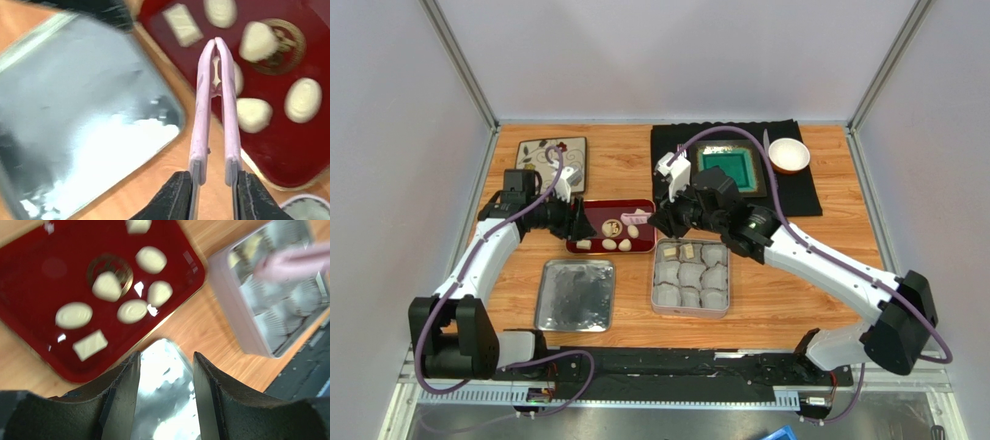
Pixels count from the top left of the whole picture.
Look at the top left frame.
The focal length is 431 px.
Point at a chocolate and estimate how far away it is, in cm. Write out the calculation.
Location: (302, 98)
Edge pixels: (296, 121), (310, 78)
Size in the image = sqrt((310 - 296)**2 + (121 - 78)**2) = 45 px
True size ~ 3.9 cm
Distance = focal length * true size / size in the image = 431 * 3.9 / 45 = 37.4 cm
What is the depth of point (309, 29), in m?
0.391
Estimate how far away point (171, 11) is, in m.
0.408
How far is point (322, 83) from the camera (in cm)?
37.6
